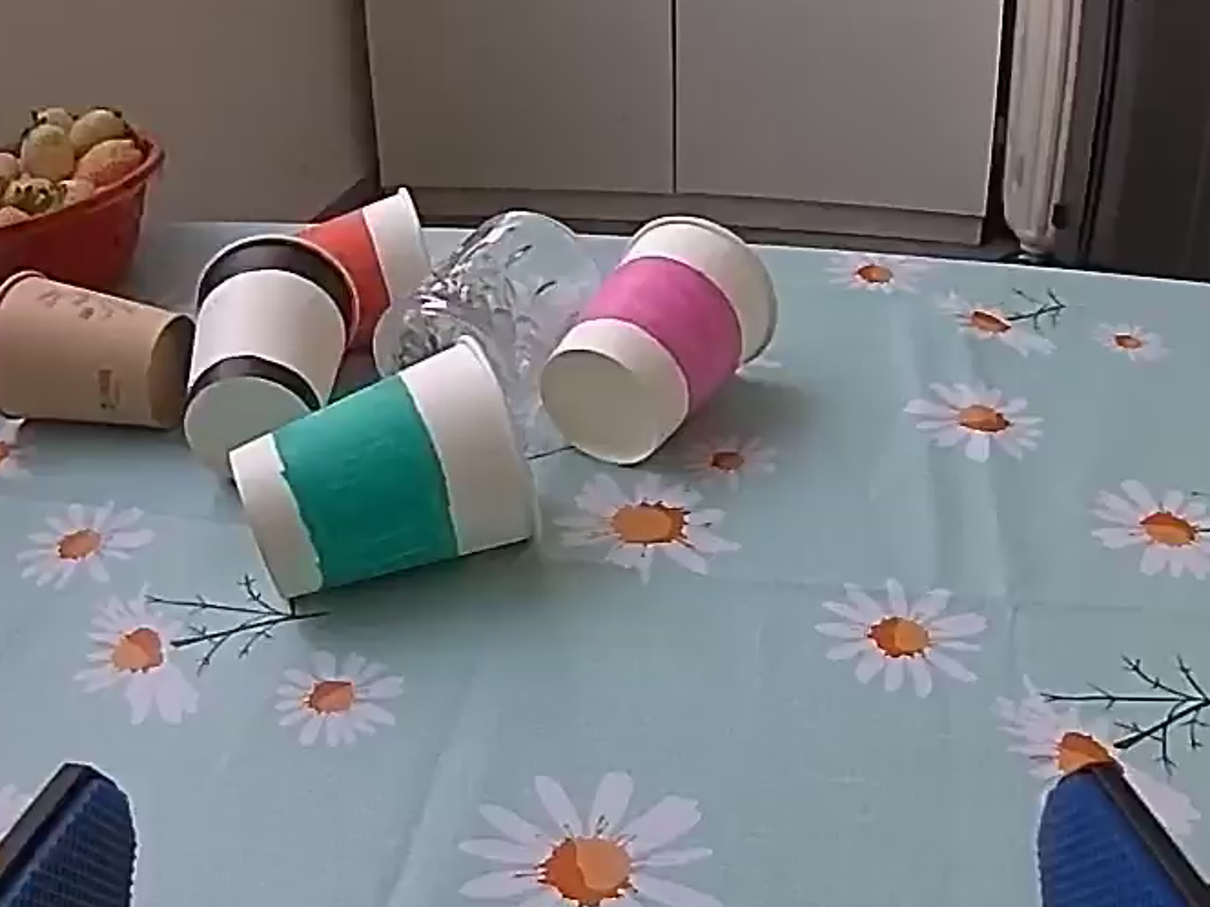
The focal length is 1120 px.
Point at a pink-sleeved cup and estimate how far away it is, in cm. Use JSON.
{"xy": [684, 308], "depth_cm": 43.6}
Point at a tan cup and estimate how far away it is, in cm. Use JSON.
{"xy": [57, 350], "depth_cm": 45.3}
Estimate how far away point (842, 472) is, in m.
0.434
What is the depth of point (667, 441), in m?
0.460
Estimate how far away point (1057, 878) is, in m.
0.105
